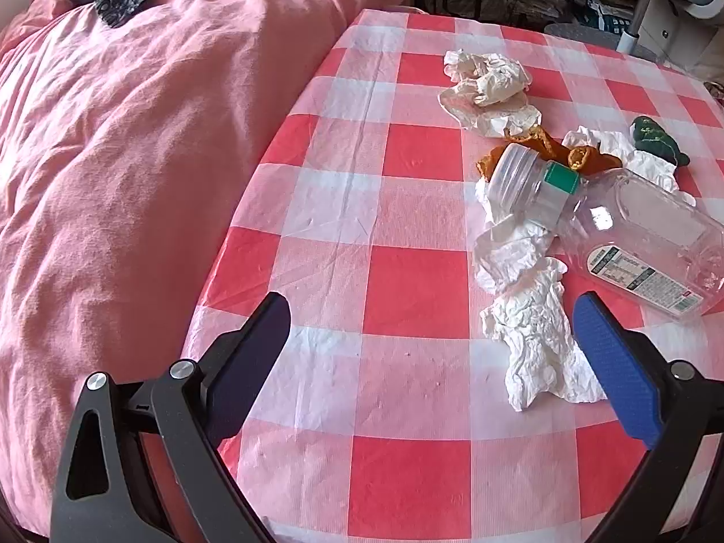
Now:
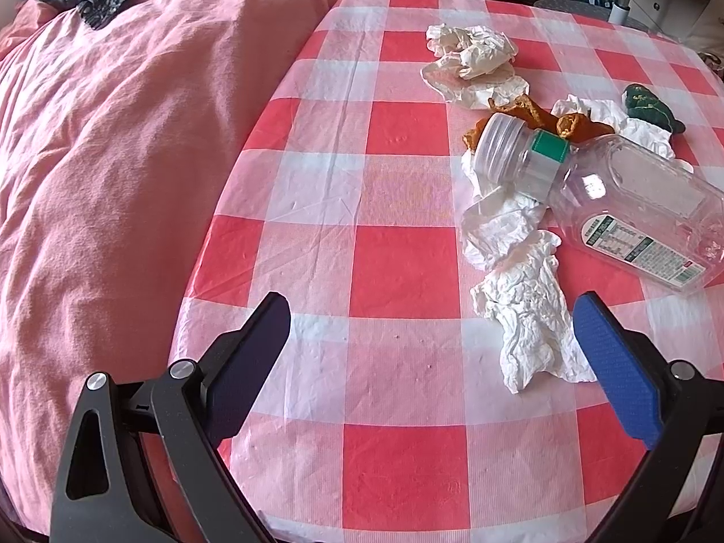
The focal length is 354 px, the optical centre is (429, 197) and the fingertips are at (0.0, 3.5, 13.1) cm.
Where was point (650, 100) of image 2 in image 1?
[657, 133]
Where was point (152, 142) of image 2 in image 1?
[170, 148]
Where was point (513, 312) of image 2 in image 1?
[520, 334]
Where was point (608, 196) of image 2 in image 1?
[614, 228]
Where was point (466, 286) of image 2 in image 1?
[476, 309]
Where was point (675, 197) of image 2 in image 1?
[677, 229]
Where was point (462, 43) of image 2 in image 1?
[479, 70]
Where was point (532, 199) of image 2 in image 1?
[541, 228]
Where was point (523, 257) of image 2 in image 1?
[531, 283]
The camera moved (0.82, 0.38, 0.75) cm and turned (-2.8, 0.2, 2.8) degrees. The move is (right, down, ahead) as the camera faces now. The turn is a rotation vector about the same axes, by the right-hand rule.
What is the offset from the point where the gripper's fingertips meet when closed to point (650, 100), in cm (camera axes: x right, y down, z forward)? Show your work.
Match in image 1: (657, 133)
Lens distortion: too large to triangulate
Estimated depth ≈ 24.3 cm
Right of the camera ≈ 18.3 cm
Down from the camera ≈ -8.0 cm
From the fingertips = (right, down, depth) - fingertips = (18.3, -8.0, 24.3) - (0.0, 3.5, 13.1) = (18.3, -11.5, 11.2) cm
Would closing now pinch that exact spot? no
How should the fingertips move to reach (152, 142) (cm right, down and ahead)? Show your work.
Match in image 1: (170, 148)
Lens distortion: too large to triangulate
Estimated depth ≈ 18.2 cm
Right of the camera ≈ -18.6 cm
Down from the camera ≈ -3.7 cm
From the fingertips = (right, down, depth) - fingertips = (-18.6, -3.7, 18.2) - (0.0, 3.5, 13.1) = (-18.6, -7.2, 5.1) cm
Would closing now pinch that exact spot? no
